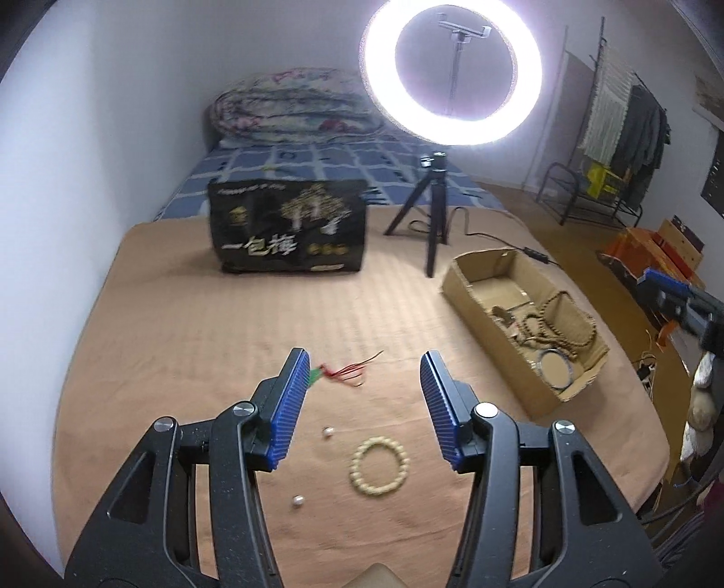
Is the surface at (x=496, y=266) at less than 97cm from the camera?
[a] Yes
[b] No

[a] Yes

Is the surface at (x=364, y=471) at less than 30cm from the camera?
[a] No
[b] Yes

[b] Yes

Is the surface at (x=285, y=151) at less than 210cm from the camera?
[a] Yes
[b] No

[a] Yes

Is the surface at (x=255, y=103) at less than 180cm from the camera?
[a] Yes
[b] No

[a] Yes

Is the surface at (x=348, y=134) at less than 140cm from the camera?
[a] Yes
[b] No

[a] Yes

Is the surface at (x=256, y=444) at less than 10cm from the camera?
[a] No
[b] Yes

[b] Yes

